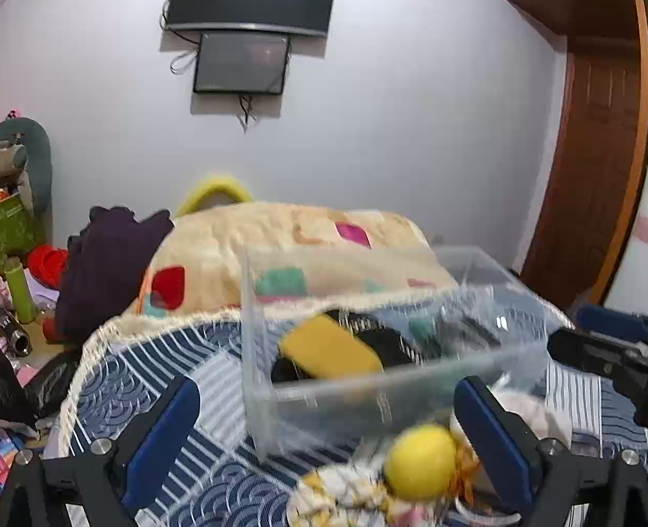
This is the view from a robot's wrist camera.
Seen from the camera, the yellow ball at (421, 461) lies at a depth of 0.14 metres.
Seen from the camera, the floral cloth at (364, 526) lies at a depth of 0.14 metres.
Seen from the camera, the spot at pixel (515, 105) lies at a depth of 1.63 metres.
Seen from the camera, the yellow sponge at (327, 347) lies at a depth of 0.20 metres.
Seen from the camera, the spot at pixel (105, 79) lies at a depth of 1.02 metres.
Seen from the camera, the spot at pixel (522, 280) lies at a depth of 2.15 metres.
